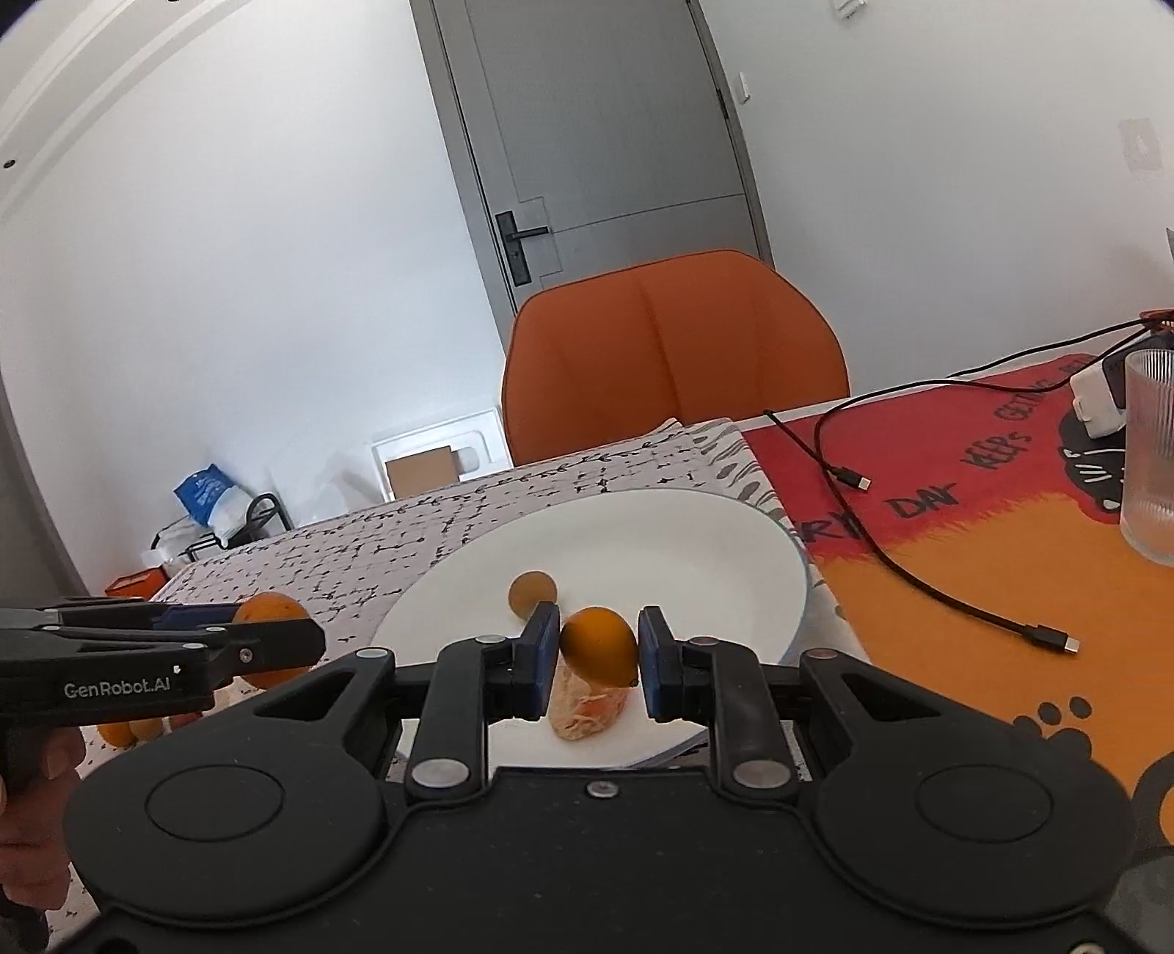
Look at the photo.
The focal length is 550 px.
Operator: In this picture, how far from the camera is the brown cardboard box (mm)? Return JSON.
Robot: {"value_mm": 1751}
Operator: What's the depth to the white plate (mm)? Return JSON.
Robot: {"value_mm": 267}
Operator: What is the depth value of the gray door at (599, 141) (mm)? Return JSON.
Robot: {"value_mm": 1433}
